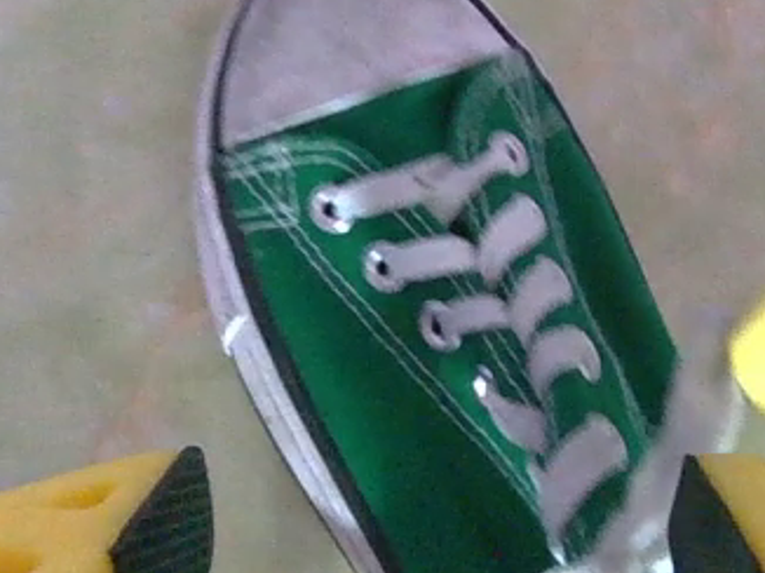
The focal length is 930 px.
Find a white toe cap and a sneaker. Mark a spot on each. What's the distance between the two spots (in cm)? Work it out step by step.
White toe cap: at (350, 22), depth ≈ 21.2 cm
Sneaker: at (432, 391), depth ≈ 18.3 cm
Difference in the image plane ≈ 7.9 cm
Depth difference = 21.2 − 18.3 = 2.9 cm
Straight-line distance = √(difference in the image plane² + depth difference²) = √(7.9² + 2.9²) = 8.4 cm
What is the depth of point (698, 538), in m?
0.087
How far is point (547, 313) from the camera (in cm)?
17.4
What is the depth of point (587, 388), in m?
0.165
